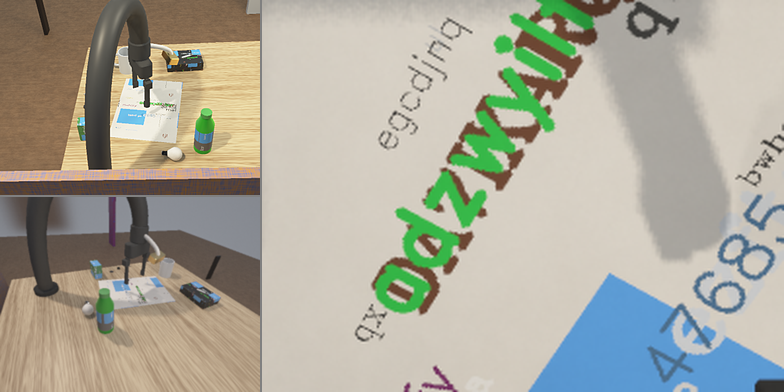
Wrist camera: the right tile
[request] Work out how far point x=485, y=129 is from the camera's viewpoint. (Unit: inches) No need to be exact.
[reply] 7 in
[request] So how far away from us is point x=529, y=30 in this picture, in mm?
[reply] 167 mm
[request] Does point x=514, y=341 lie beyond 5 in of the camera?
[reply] yes
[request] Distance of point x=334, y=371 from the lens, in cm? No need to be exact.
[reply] 20 cm
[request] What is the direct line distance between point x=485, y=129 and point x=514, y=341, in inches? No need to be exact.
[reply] 2 in
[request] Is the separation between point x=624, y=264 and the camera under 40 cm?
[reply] yes
